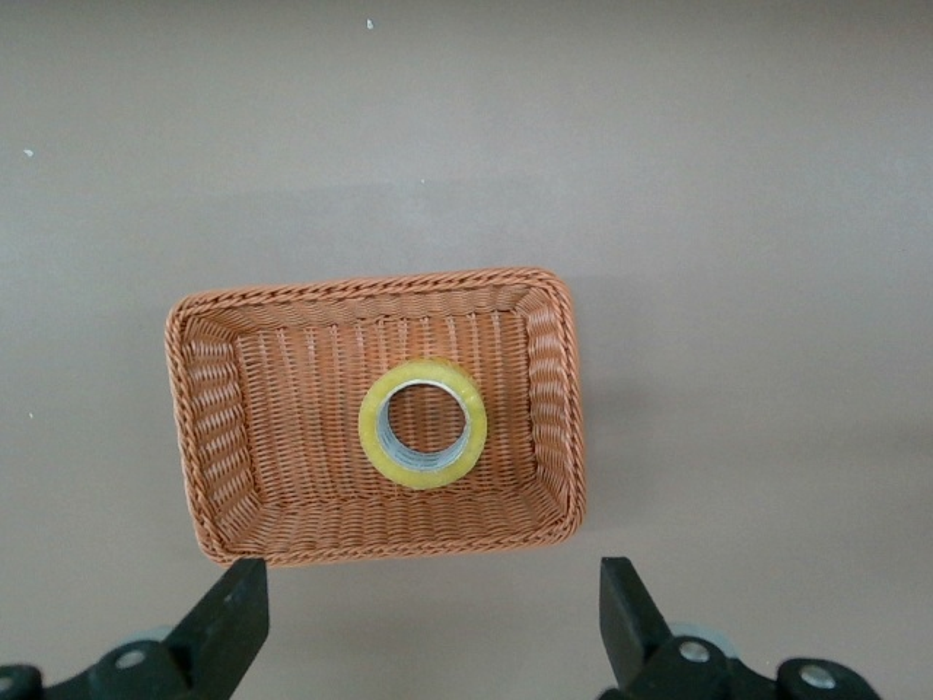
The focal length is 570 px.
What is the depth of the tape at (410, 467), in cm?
49.5
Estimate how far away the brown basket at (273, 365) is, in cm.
47.9
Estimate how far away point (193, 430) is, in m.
0.48
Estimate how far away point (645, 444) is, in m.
0.55
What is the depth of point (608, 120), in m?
0.51
